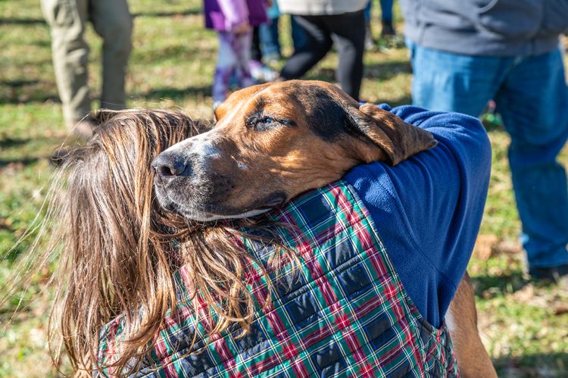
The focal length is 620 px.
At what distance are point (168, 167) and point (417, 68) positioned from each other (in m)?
2.44

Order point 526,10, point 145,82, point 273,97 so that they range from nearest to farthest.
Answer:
point 273,97, point 526,10, point 145,82

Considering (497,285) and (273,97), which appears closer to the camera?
(273,97)

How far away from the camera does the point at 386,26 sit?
1084 centimetres

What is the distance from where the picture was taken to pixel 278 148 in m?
2.22

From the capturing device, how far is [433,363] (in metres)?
2.00

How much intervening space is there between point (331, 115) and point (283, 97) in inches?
7.7

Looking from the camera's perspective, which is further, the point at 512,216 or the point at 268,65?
the point at 268,65

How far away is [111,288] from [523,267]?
137 inches

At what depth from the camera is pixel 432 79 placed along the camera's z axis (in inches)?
151

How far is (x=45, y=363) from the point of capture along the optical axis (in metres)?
3.62

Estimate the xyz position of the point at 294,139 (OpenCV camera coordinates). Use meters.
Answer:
(0.04, -0.18, 2.25)

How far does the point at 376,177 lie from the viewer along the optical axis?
76.3 inches

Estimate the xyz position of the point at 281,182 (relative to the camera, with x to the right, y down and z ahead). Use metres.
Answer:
(-0.01, -0.02, 2.12)

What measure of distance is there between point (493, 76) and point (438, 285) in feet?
6.89

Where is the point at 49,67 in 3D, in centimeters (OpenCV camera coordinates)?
(-392, -204, 1028)

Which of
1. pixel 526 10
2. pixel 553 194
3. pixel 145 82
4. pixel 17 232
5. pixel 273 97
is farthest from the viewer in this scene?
pixel 145 82

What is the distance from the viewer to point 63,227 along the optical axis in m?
2.09

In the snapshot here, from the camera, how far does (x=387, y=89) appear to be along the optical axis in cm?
827

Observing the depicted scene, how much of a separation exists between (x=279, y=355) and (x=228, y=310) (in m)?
0.21

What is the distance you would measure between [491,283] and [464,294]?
1.93 meters

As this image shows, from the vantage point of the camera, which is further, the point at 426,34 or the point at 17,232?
the point at 17,232

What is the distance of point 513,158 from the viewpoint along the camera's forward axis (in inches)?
166
